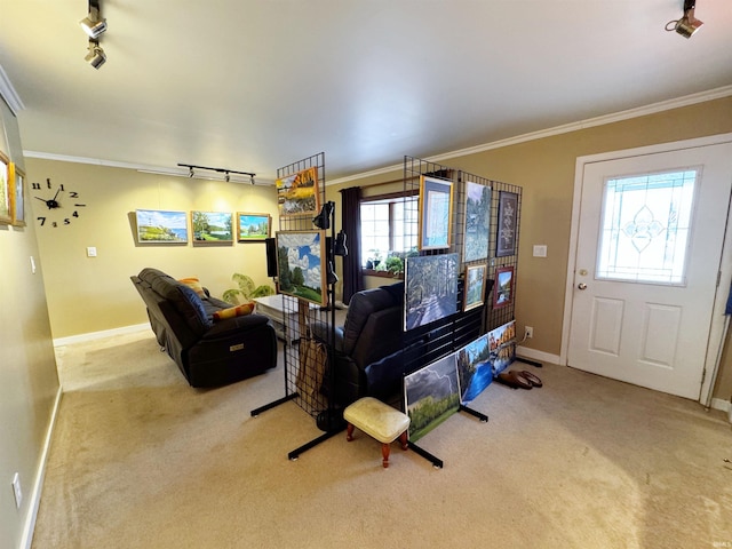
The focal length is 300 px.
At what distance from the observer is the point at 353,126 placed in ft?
9.47

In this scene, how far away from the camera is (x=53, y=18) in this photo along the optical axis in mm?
1452

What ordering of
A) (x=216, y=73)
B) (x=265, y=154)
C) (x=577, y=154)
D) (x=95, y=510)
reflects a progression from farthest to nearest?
1. (x=265, y=154)
2. (x=577, y=154)
3. (x=216, y=73)
4. (x=95, y=510)

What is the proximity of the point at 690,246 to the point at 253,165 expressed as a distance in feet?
16.3

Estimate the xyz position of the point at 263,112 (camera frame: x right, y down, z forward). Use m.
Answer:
(-0.88, -1.39, 2.54)

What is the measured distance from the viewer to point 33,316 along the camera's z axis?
212 cm

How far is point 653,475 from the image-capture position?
1.76m

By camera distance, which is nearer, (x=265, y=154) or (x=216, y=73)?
(x=216, y=73)

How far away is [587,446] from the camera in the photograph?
6.57 feet

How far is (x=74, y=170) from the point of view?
3920mm

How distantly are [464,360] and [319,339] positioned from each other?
1.23 metres

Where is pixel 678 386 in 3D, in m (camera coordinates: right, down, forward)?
(2.71, 0.97, 2.56)

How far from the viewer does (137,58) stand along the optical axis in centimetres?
176

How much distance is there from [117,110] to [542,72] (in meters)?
3.30

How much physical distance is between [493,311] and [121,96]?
12.9ft

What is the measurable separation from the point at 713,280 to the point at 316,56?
3400mm

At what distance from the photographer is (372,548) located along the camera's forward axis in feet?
4.47

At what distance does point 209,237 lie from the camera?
202 inches

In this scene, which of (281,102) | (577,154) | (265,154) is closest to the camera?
(281,102)

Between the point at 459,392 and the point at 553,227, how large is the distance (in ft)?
6.62

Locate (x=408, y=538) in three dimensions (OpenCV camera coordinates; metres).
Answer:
(0.20, 1.25, 1.41)

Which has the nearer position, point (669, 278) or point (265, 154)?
point (669, 278)

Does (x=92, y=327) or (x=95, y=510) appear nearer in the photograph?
(x=95, y=510)
